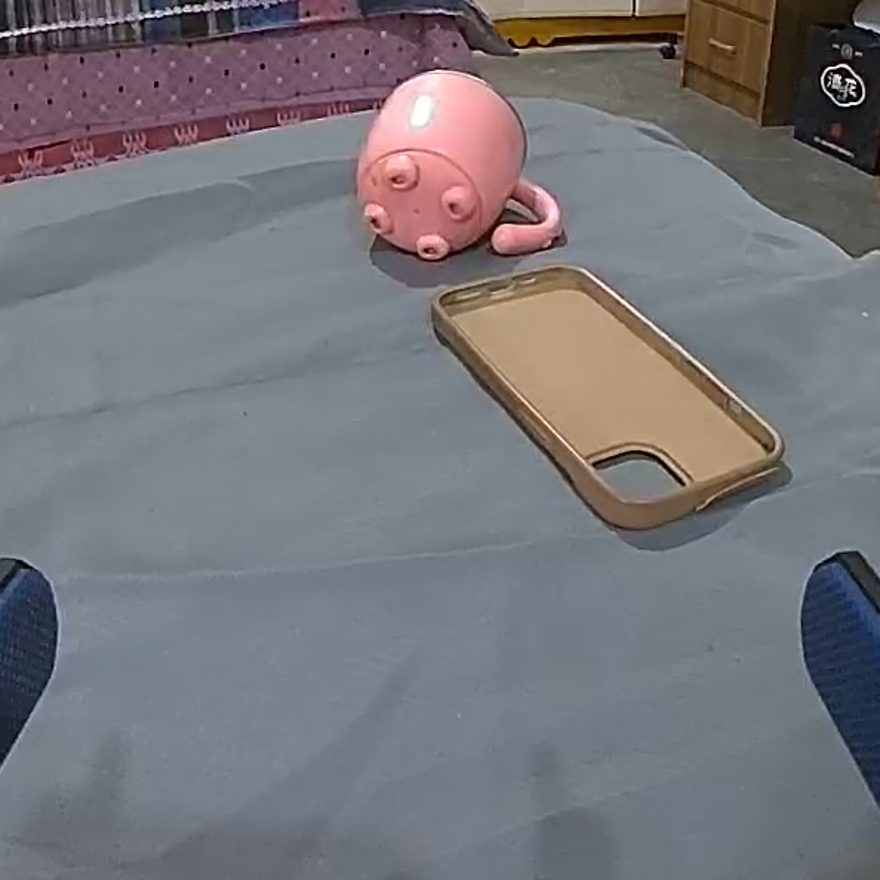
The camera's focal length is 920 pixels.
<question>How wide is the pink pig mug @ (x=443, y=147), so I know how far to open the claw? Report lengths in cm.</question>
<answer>Something like 8.2 cm.</answer>
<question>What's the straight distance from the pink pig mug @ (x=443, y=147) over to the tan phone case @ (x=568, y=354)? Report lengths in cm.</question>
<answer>Around 11.9 cm, point to point.</answer>
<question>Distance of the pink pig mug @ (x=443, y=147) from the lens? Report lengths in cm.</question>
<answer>Depth: 41.7 cm.</answer>
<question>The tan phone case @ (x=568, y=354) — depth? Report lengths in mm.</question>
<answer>That's 359 mm.</answer>
